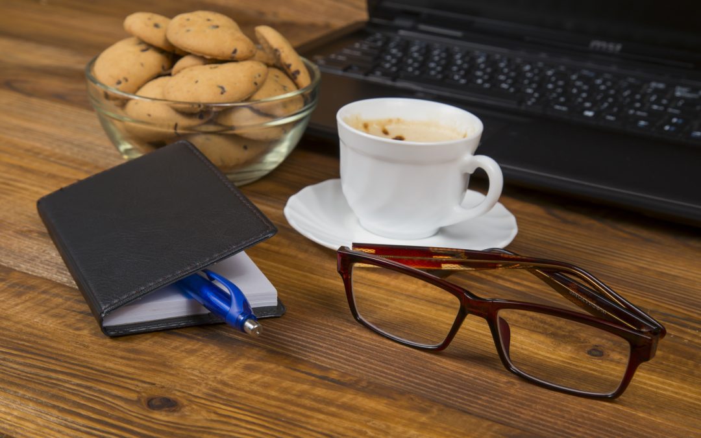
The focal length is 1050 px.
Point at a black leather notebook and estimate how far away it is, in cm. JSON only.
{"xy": [150, 231], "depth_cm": 48.0}
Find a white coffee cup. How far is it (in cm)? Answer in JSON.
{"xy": [411, 167], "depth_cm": 51.6}
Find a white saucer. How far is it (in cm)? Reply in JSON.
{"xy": [347, 230], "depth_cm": 54.4}
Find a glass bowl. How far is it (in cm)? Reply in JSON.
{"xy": [208, 125], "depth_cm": 56.0}
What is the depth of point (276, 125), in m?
0.57
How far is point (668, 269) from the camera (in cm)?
53.7
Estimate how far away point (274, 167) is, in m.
0.61
